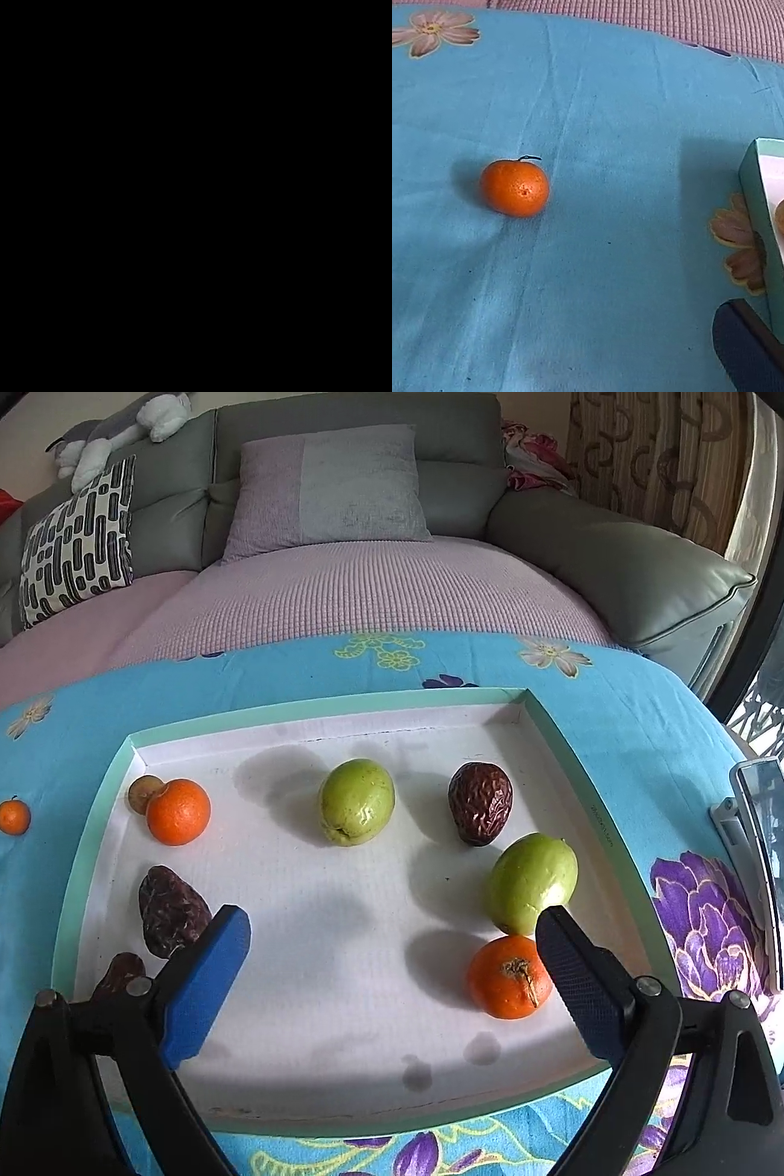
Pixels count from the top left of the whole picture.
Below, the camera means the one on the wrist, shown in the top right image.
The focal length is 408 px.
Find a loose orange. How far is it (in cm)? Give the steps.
Location: (514, 188)
Edges: (481, 193), (549, 183)
Apparent size = sqrt((549 - 481)^2 + (193 - 183)^2) = 69 px
Actual size: about 3.6 cm
Distance = focal length * actual size / apparent size = 408 * 3.6 / 69 = 21.3 cm
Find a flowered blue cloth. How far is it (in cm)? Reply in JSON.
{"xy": [401, 123], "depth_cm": 25.9}
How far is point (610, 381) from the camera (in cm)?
16.2
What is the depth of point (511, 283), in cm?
19.4
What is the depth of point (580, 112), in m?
0.274
